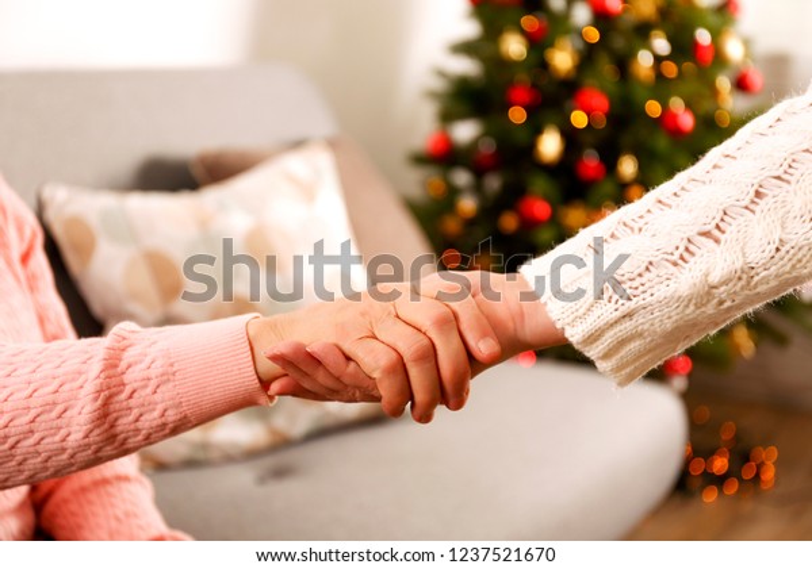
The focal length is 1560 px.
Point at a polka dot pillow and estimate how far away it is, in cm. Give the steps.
Position in the image: (214, 272)
Opposite edges: (46, 185), (376, 407)
Size in the image = √((376 - 46)² + (407 - 185)²) = 398 px
Real size ≈ 50.0 cm
Distance = focal length × real size / size in the image = 1560 × 50.0 / 398 = 196.0 cm
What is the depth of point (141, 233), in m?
1.95
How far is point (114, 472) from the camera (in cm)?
157.8
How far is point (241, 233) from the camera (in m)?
1.99
